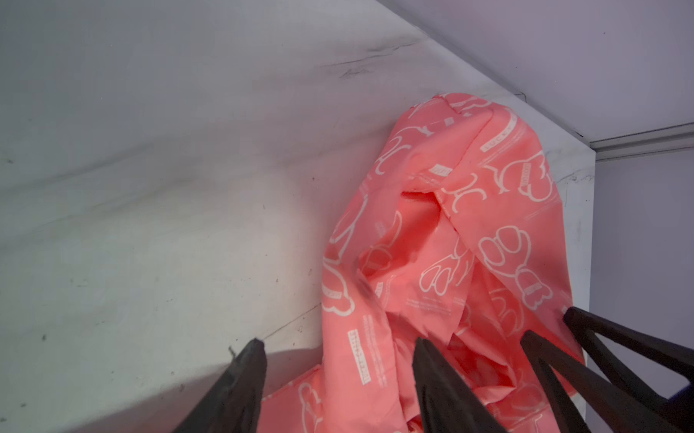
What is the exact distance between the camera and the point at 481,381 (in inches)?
8.67

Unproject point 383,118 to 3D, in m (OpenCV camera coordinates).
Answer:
(0.032, -0.079, 0.218)

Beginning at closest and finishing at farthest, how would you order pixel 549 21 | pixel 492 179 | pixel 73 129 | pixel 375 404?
pixel 73 129 → pixel 375 404 → pixel 492 179 → pixel 549 21

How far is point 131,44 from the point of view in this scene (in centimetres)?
13.7

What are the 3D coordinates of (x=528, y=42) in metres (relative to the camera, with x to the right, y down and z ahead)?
(0.193, -0.174, 0.268)

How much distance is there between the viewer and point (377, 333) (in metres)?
0.141

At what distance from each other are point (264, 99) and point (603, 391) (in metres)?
0.274

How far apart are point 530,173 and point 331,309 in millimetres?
160

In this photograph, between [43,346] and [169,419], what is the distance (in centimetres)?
6.9

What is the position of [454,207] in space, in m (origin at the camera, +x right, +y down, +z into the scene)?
(0.084, -0.007, 0.201)

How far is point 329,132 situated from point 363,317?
0.126 meters

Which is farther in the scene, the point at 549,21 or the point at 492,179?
the point at 549,21

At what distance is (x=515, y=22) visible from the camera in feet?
0.810

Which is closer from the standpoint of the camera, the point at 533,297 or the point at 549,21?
the point at 533,297

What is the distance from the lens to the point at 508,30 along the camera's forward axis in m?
0.256

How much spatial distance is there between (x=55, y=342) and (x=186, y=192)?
87mm

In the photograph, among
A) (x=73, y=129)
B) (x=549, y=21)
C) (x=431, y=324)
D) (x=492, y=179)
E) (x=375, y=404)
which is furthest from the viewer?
(x=549, y=21)

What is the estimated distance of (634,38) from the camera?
0.830 ft

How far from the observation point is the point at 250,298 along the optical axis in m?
0.166

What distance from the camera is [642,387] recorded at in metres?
0.186

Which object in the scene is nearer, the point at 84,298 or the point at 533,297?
the point at 84,298

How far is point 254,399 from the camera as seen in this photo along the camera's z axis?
78mm

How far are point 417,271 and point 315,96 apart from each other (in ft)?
0.484
